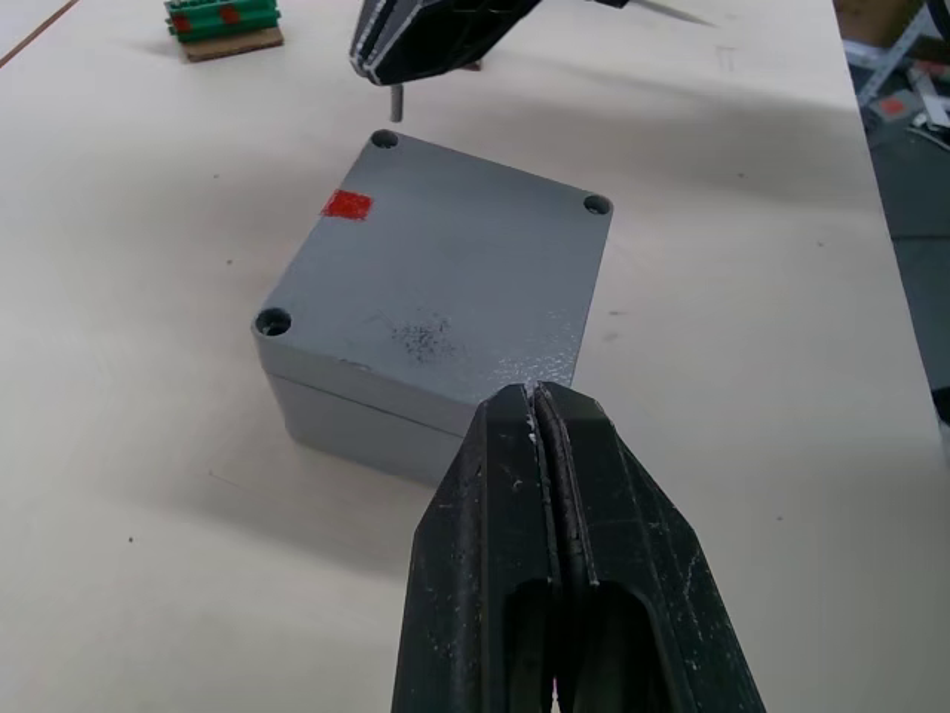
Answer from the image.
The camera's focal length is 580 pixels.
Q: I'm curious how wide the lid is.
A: Roughly 6.6 cm.
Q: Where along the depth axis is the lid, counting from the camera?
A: Roughly 13.6 cm.
